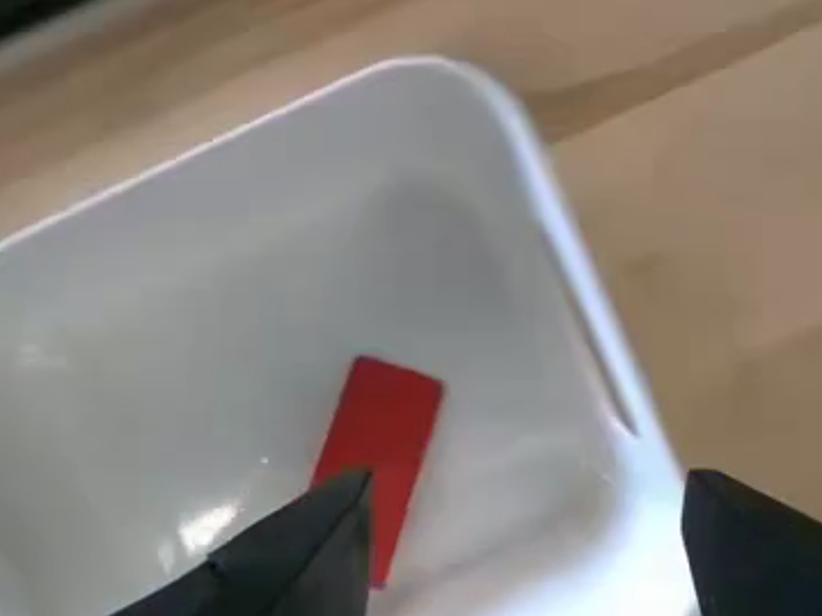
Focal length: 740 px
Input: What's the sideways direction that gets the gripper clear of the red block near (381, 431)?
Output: Right.
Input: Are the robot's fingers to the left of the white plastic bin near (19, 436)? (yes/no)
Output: No.
